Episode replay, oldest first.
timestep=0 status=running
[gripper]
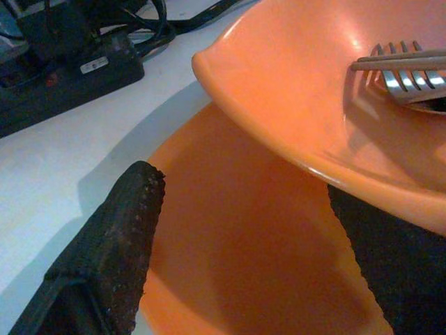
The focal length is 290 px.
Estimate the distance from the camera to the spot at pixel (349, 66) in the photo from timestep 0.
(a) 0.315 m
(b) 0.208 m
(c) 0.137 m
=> (c)
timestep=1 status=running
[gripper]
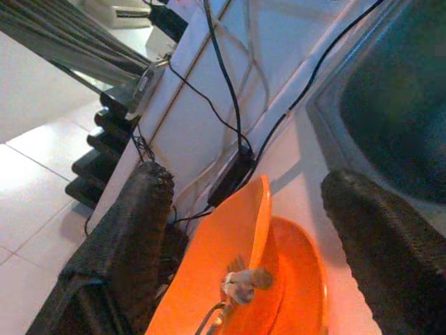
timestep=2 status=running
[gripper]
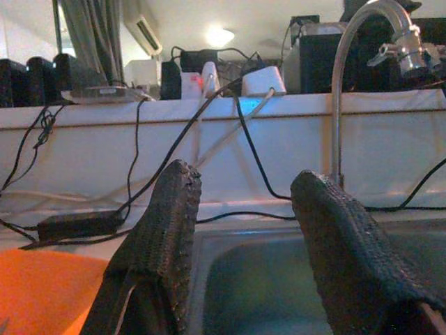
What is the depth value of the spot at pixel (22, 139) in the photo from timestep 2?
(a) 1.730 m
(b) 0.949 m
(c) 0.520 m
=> (c)
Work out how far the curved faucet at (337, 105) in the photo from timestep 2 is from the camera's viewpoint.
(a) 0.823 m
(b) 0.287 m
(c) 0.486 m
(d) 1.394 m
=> (c)
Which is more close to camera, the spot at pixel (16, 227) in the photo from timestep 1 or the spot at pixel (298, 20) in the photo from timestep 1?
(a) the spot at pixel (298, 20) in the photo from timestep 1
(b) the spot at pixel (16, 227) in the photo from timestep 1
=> (a)
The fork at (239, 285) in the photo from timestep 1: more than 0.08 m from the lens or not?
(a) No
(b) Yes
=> (b)
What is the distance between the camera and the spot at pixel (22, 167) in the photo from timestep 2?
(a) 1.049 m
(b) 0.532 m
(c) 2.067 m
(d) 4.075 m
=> (b)
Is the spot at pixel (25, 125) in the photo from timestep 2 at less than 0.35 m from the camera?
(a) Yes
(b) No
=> (b)
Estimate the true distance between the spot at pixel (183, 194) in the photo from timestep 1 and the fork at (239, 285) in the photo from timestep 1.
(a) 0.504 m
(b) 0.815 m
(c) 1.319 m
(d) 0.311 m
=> (a)
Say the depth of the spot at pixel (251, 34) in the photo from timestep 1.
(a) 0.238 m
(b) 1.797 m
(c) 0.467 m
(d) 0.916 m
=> (c)
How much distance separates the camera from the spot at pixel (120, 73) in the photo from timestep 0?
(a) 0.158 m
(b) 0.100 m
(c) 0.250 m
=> (c)
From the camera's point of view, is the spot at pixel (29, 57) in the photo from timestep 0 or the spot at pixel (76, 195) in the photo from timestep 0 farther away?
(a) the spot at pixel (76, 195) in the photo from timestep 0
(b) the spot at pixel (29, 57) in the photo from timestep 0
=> (b)
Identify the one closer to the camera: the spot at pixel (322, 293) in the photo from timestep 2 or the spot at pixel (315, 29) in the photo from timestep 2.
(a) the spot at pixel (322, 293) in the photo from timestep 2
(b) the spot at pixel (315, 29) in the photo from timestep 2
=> (a)
